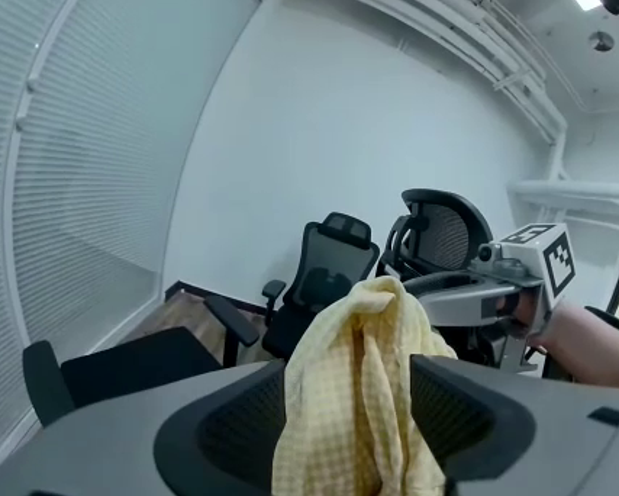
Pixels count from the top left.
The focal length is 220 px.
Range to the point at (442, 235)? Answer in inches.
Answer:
15.0 inches.
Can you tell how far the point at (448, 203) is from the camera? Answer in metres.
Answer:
0.341 metres.
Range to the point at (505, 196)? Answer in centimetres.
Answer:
169.7 centimetres.
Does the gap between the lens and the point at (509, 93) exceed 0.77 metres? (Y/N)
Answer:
Y.
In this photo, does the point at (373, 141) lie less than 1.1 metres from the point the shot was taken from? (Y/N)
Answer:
N.
